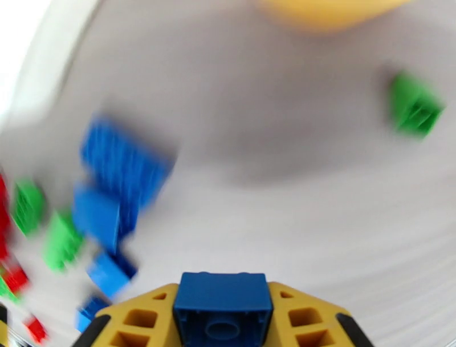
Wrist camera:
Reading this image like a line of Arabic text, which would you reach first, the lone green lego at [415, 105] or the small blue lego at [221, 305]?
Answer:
The lone green lego.
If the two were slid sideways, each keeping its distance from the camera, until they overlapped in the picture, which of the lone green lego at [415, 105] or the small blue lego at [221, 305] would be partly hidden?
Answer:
The lone green lego.
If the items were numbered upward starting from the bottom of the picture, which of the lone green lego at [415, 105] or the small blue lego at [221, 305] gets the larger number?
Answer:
The lone green lego.
